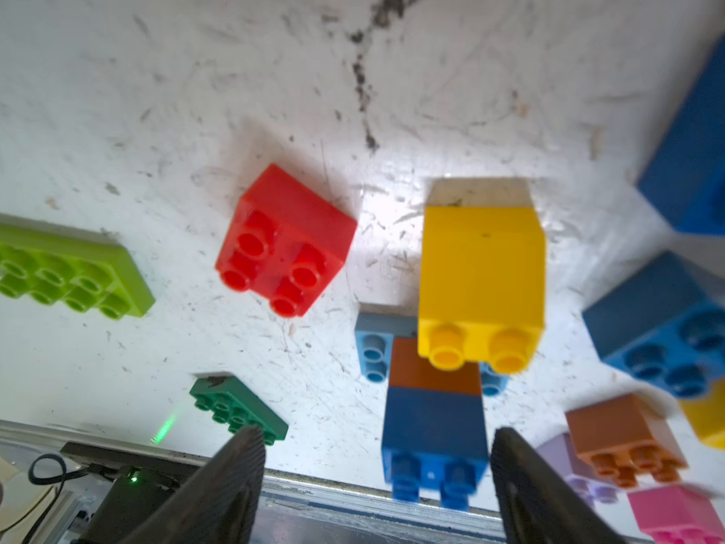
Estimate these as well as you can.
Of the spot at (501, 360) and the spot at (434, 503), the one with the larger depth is the spot at (434, 503).
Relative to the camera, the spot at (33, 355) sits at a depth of 8.7 in.
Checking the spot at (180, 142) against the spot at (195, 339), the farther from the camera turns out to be the spot at (195, 339).
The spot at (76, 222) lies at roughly 4.9 in from the camera.
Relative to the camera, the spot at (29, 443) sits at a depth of 15.0 in.
